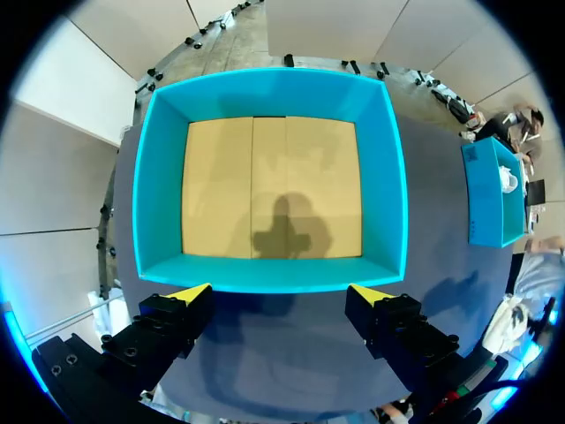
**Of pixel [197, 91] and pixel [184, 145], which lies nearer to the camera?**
pixel [197, 91]

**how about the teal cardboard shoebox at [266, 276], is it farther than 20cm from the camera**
Yes.

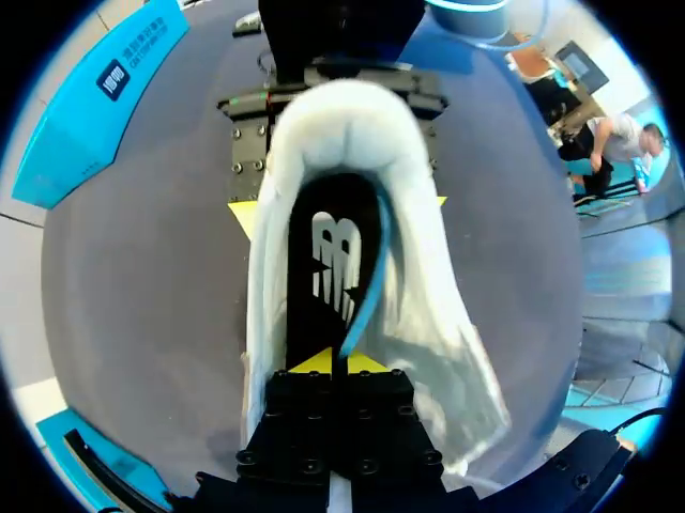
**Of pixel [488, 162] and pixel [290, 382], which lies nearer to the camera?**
pixel [290, 382]

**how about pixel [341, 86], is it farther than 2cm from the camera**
Yes.

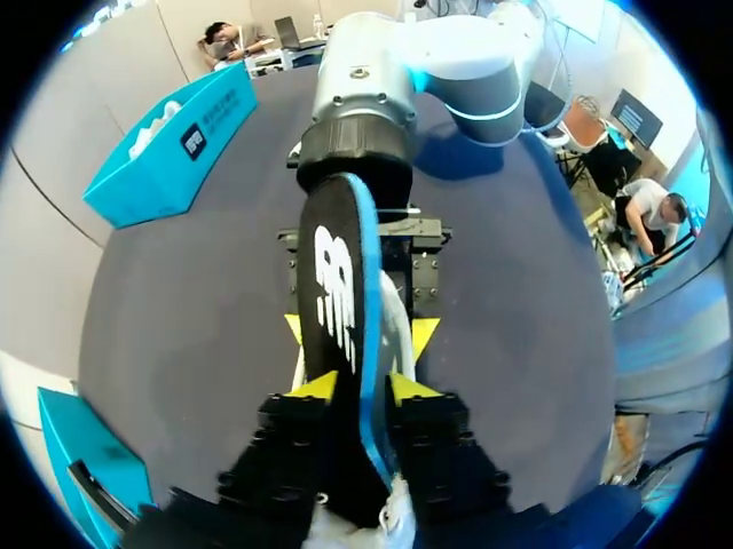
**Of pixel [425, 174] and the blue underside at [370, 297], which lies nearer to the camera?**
blue underside at [370, 297]

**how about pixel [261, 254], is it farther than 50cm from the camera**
No.

